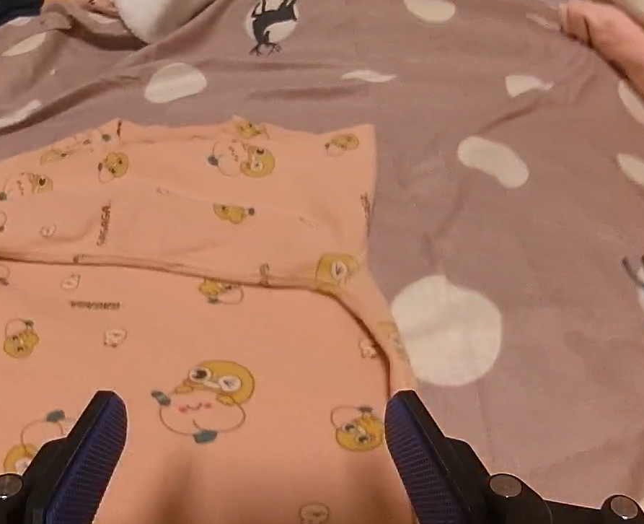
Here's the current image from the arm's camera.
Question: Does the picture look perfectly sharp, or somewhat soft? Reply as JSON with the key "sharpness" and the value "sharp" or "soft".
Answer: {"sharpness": "soft"}

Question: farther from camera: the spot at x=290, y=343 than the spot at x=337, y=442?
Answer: Yes

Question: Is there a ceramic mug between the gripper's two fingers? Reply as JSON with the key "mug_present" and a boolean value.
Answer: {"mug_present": false}

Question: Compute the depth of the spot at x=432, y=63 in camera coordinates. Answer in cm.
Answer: 46 cm

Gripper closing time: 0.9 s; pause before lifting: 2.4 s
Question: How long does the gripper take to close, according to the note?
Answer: The gripper takes 0.9 s to close.

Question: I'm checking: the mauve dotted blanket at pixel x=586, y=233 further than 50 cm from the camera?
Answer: No

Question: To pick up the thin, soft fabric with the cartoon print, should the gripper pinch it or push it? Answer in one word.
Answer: Pinch

